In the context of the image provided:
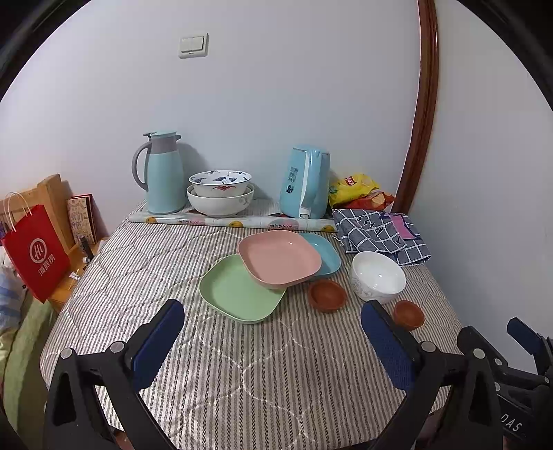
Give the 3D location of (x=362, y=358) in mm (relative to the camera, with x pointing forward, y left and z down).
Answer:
(285, -144, 191)

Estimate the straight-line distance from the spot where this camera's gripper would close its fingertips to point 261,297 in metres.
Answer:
0.249

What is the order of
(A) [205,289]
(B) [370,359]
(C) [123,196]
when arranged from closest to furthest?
(B) [370,359], (A) [205,289], (C) [123,196]

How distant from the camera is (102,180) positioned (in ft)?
1.984

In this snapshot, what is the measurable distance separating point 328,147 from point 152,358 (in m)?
0.715

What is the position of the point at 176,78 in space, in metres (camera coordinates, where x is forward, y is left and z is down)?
(0.465, 0.299, -0.502)

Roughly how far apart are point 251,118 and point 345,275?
0.519 m

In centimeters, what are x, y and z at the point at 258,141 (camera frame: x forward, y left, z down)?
(61.6, 4.7, -31.2)

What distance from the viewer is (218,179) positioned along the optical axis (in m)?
0.644

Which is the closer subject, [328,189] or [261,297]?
[261,297]

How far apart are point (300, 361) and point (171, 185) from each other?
0.544 metres

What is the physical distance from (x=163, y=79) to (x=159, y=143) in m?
0.247

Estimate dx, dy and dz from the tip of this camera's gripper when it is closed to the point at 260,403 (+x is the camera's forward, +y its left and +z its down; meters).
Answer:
(0.094, 0.017, 0.182)

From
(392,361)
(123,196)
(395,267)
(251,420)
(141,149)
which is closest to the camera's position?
(392,361)

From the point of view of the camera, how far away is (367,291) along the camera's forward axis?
0.348 metres

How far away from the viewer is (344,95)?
541 mm

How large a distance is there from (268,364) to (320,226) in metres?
0.386

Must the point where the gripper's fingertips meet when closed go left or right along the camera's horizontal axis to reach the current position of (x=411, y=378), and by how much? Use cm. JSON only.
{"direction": "right", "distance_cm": 5.2}

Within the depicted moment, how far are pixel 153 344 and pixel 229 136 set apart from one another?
649mm

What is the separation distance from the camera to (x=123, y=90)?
442 millimetres

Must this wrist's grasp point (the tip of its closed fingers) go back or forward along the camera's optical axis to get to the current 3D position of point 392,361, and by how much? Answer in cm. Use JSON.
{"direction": "back", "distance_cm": 6.0}

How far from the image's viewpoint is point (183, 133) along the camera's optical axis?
1.877 ft

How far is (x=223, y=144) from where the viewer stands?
2.006 feet

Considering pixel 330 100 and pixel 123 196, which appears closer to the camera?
pixel 330 100

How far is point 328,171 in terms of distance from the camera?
567mm

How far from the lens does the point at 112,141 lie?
0.534 metres

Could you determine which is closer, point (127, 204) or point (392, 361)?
point (392, 361)
